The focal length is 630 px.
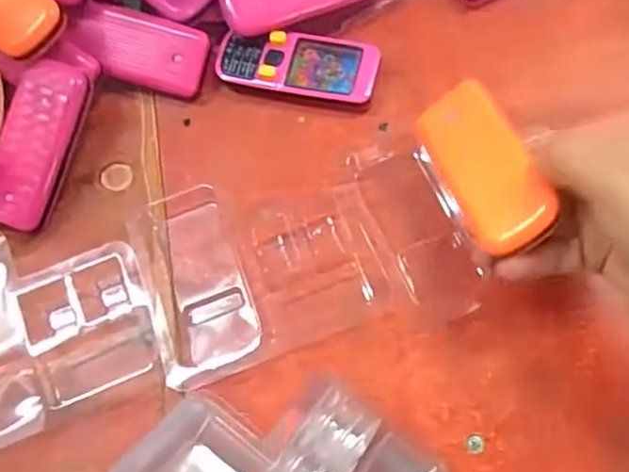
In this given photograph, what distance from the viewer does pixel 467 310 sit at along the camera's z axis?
35.4 cm

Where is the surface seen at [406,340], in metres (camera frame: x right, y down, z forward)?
(0.053, 0.060, 0.358)

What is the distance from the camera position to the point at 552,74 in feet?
1.30

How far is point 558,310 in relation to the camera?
0.35 meters

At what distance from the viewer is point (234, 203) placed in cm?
40.6

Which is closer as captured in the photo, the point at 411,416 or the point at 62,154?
the point at 411,416

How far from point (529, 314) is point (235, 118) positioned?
8.76 inches

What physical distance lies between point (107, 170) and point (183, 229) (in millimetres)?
64

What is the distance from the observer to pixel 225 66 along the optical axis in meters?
0.43

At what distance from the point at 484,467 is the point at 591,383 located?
0.249ft

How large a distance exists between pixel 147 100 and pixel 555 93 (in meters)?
0.26

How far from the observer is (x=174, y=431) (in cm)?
26.3

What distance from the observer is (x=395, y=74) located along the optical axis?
0.41 metres

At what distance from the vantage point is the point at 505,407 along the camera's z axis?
0.34 meters

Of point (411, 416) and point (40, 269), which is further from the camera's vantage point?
point (40, 269)

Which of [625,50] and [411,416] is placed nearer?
[411,416]

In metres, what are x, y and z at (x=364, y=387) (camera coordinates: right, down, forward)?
(0.029, 0.086, 0.352)

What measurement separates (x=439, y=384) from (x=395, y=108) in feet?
0.58

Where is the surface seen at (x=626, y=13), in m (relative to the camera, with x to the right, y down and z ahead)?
(0.206, -0.147, 0.407)

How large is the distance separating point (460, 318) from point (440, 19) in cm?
20.3

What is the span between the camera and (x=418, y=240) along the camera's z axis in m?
0.37
